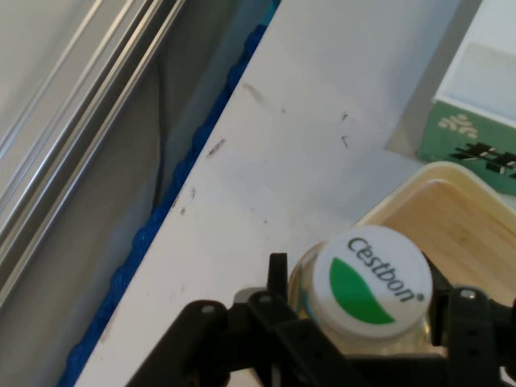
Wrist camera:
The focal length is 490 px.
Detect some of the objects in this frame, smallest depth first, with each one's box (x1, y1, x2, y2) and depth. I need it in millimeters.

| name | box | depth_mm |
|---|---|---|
| green and white box | [418, 0, 516, 195] | 279 |
| wooden tray | [358, 162, 516, 305] | 326 |

